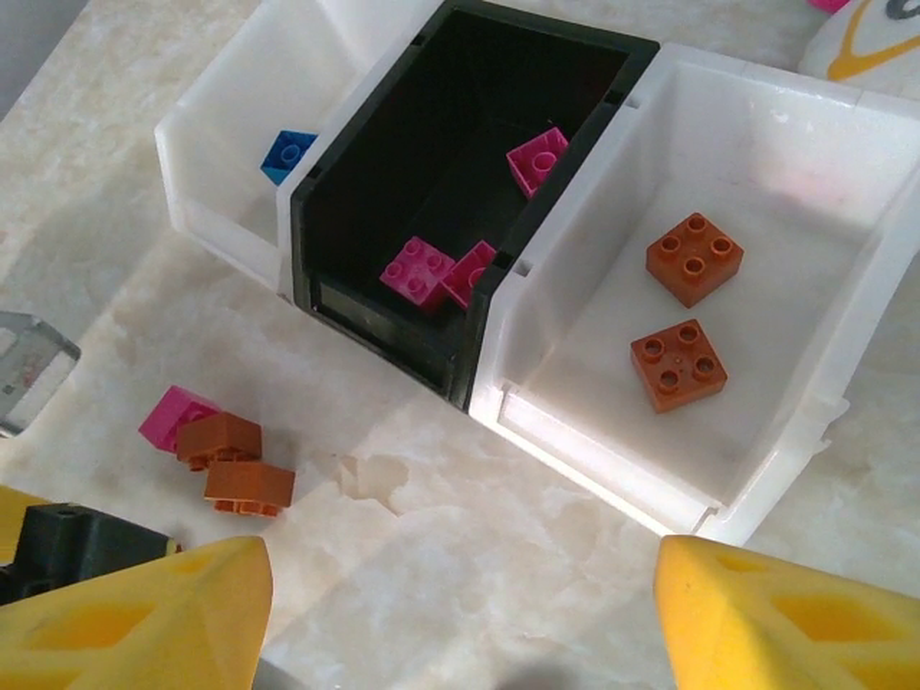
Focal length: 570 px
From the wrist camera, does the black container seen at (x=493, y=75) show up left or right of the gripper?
Right.
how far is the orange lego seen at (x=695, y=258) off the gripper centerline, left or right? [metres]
Right by 0.109m.
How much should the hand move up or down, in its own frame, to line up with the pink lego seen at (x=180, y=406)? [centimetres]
Down by 8.9cm.
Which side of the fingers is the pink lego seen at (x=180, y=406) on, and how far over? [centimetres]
Left by 15.3cm.
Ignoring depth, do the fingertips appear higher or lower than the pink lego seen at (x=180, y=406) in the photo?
Lower.
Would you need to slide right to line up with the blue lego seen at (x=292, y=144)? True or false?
False.
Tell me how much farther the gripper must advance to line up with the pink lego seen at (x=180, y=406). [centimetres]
~19.7cm.
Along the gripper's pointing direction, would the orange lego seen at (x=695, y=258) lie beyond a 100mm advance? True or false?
True.
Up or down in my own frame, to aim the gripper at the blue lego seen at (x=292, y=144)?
Up.
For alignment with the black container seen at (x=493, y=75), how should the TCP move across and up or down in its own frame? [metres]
Right by 0.020m, up by 0.074m.
